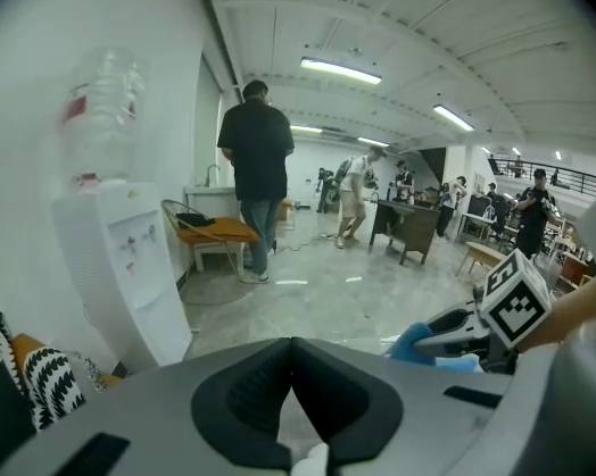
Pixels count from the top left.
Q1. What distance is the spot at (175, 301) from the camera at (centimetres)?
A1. 69.2 centimetres.

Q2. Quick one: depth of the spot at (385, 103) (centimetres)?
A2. 338.4 centimetres.

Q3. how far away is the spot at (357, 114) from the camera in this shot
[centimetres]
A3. 434.1 centimetres.

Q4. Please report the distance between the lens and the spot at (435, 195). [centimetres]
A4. 538.9 centimetres.

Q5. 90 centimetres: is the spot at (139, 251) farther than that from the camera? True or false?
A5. False.

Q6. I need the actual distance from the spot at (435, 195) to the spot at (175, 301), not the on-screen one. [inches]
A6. 297.2 inches.

